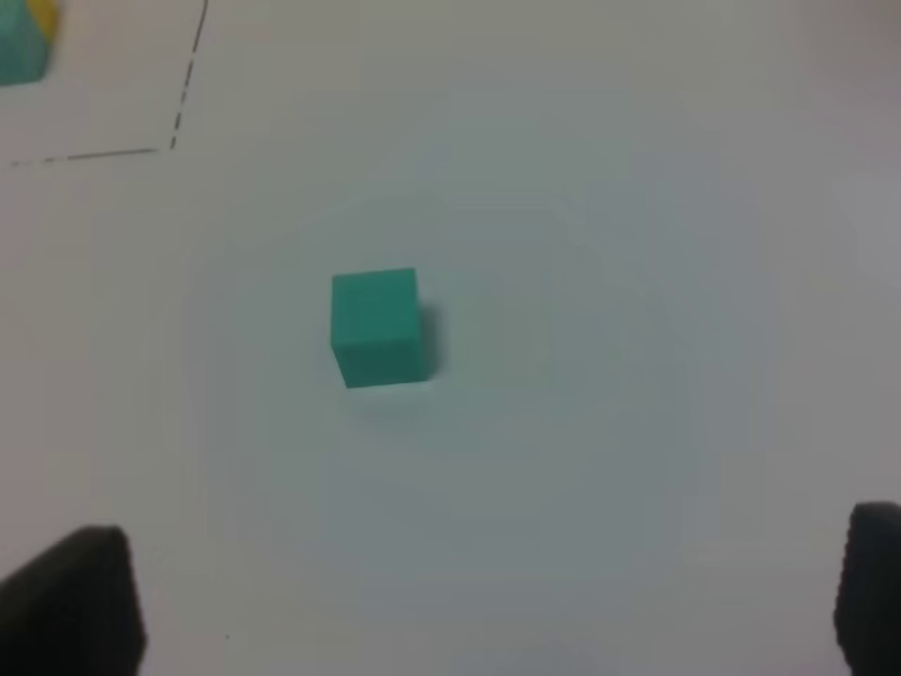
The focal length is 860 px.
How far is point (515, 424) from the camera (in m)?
0.398
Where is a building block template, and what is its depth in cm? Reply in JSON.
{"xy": [21, 34], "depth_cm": 54.8}
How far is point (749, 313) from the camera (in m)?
0.425
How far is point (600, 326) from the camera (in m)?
0.427
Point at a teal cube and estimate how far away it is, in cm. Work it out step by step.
Location: (376, 324)
Endpoints: (374, 272), (384, 384)
Apparent size = √((384 − 374)² + (384 − 272)²) = 112 px
Physical size ≈ 5.4 cm
Depth = focal length × physical size ÷ apparent size = 860 × 5.4 ÷ 112 = 41.5 cm
